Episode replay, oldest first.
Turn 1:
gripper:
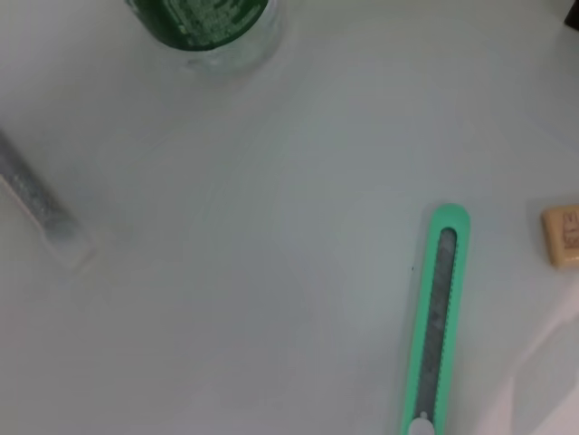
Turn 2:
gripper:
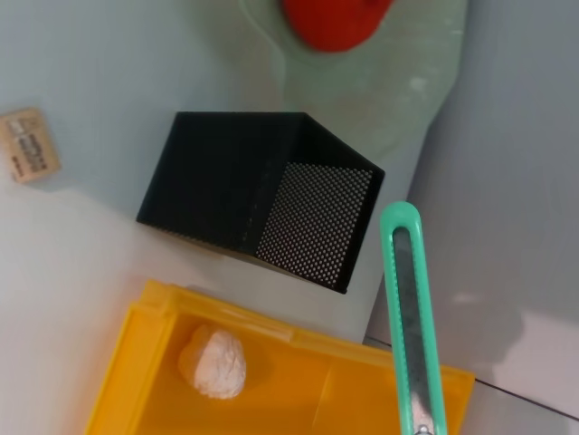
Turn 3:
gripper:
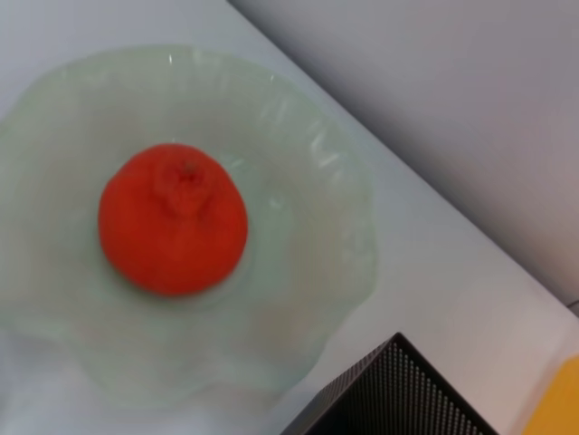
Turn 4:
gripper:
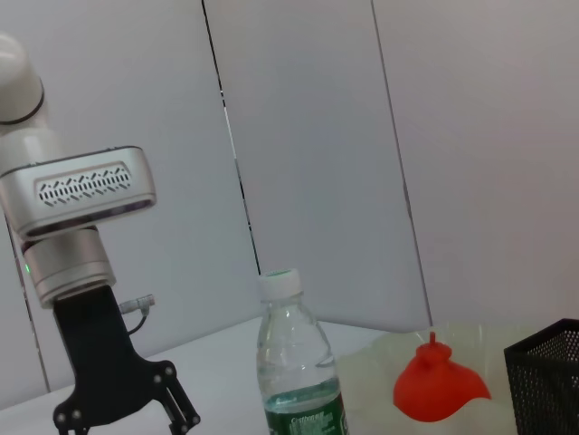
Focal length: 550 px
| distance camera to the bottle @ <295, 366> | 39 centimeters |
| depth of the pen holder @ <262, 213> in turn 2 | 25 centimeters |
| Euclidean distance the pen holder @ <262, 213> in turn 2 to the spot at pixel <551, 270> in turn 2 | 26 centimeters |
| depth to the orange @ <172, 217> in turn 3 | 28 centimeters |
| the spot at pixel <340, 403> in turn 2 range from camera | 44 centimeters |
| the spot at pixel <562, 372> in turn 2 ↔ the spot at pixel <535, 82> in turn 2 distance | 23 centimeters |
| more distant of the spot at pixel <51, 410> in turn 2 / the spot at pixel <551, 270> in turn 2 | The spot at pixel <551, 270> in turn 2 |
